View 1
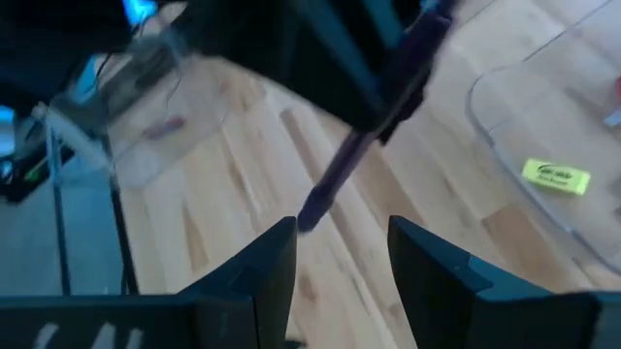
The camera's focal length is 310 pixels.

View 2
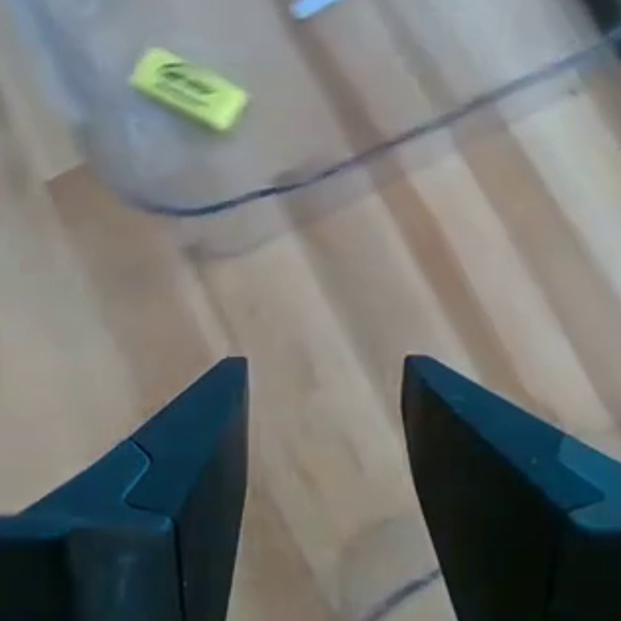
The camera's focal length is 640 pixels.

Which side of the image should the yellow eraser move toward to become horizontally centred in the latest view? right
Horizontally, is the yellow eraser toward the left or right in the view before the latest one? right
